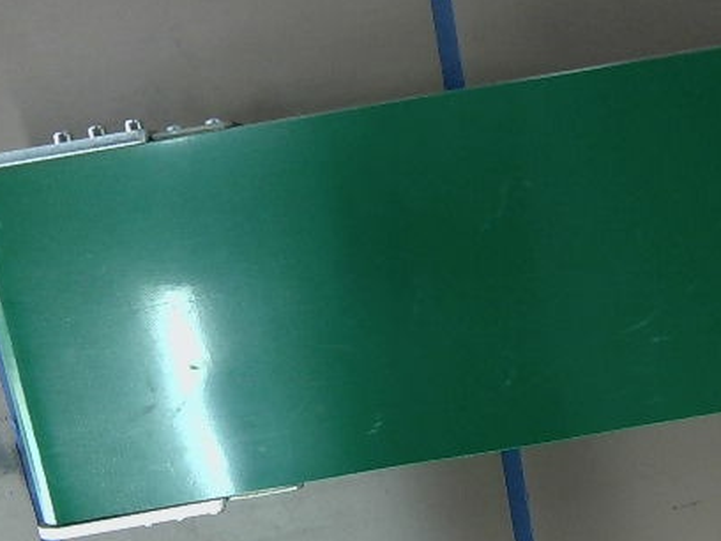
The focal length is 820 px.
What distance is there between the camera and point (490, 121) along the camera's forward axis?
327 millimetres

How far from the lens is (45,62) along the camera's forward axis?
38.9 centimetres

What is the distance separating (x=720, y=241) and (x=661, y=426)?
0.397ft

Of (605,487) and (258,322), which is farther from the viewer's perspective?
(605,487)

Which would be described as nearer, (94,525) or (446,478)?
(94,525)

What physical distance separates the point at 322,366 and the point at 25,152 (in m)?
0.143

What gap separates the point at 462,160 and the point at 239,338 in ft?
0.379

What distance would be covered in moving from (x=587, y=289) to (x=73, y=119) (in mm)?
248

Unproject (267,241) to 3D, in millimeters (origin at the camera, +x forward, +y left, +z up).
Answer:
(331, 37, 12)

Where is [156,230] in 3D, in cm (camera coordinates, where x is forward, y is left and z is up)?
(33.0, 8.1, 1.6)

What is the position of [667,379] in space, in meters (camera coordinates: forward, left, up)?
(0.338, -0.129, -0.046)

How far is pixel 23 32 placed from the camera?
38.7 centimetres

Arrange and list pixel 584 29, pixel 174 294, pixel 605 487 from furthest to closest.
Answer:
pixel 605 487 → pixel 584 29 → pixel 174 294

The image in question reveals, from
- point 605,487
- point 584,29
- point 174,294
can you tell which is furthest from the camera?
point 605,487

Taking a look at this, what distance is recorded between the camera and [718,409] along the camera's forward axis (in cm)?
34.0

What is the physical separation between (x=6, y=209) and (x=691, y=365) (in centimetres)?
28.6

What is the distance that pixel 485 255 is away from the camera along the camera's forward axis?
333 mm

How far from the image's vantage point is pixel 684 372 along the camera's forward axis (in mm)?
338

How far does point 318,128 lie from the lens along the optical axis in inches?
12.84

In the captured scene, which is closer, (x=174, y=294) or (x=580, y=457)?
(x=174, y=294)

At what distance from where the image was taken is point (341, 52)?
1.278 ft

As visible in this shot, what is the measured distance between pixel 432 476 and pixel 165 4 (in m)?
0.262

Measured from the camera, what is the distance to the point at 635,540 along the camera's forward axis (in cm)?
41.8
